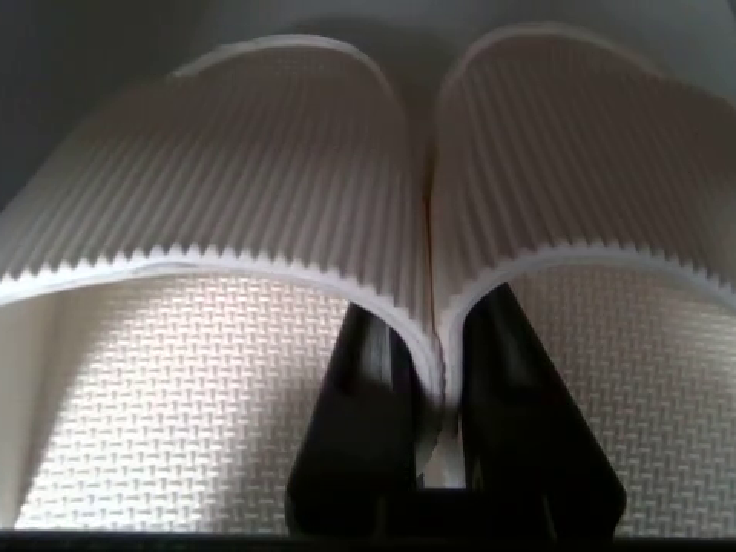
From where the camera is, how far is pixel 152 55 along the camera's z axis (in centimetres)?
25.2

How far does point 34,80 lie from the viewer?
0.793 ft

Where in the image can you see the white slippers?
[256,183]

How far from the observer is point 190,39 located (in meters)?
0.256

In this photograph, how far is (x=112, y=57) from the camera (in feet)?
0.824
